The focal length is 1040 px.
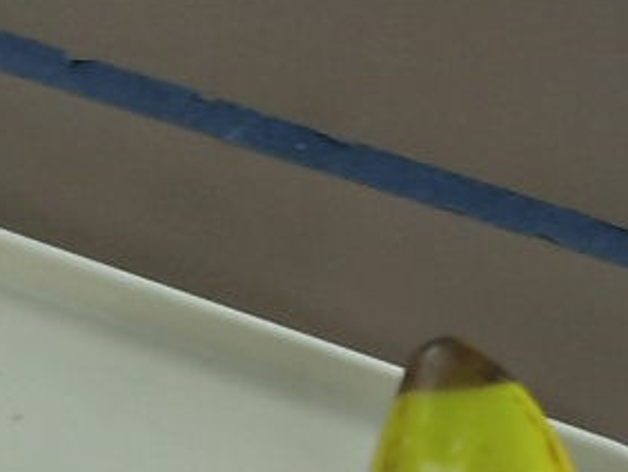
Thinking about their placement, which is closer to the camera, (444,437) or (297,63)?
(444,437)

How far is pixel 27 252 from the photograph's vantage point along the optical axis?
232mm

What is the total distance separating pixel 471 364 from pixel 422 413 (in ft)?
0.036

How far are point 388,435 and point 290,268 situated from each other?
9.9 centimetres

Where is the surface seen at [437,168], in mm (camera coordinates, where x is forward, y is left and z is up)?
(249, -30, 16)

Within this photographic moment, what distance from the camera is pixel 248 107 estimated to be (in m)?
0.252

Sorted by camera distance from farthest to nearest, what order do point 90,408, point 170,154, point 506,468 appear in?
point 170,154 → point 90,408 → point 506,468

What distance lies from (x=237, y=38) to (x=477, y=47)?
0.059m

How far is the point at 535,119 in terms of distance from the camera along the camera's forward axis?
9.98 inches

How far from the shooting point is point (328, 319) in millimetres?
237

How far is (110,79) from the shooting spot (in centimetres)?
25.3

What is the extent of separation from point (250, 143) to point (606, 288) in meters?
0.091

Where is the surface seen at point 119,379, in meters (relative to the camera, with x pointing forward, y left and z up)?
(0.230, 0.042, -0.031)

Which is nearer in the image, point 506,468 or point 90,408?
point 506,468

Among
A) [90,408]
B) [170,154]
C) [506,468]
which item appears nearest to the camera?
[506,468]

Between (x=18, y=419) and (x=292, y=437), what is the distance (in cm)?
5.8

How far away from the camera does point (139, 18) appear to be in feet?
0.847

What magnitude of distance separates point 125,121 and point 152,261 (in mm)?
35

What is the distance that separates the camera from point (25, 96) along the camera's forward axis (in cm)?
25.1

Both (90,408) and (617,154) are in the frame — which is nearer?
(90,408)

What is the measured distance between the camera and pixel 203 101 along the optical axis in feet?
0.828

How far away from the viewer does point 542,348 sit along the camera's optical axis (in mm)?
237

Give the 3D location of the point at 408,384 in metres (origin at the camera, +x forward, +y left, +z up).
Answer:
(0.149, -0.014, -0.022)
